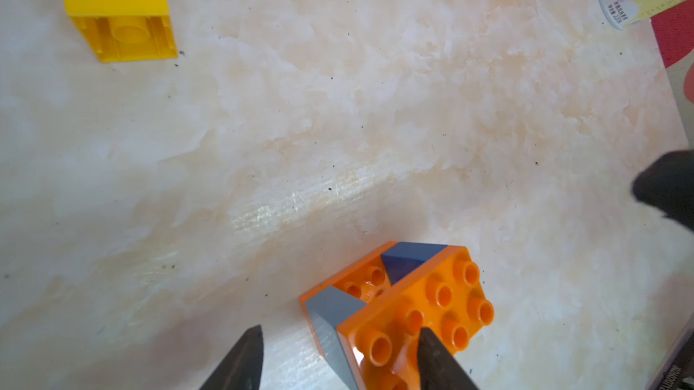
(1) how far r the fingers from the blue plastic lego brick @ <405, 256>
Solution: 57 mm.
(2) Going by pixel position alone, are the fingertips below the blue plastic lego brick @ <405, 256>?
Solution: Yes.
